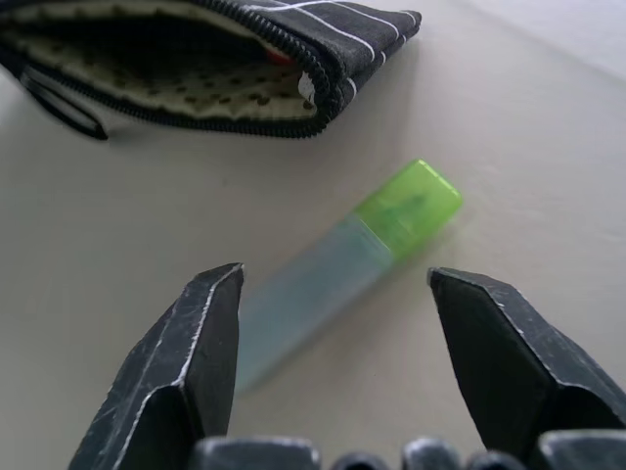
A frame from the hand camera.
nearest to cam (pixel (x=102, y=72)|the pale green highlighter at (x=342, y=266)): the pale green highlighter at (x=342, y=266)
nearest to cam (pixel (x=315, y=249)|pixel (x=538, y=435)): pixel (x=538, y=435)
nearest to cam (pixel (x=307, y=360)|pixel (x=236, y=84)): pixel (x=307, y=360)
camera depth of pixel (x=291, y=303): 15cm
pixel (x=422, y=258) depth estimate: 14cm
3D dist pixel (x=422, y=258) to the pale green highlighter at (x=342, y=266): 3cm
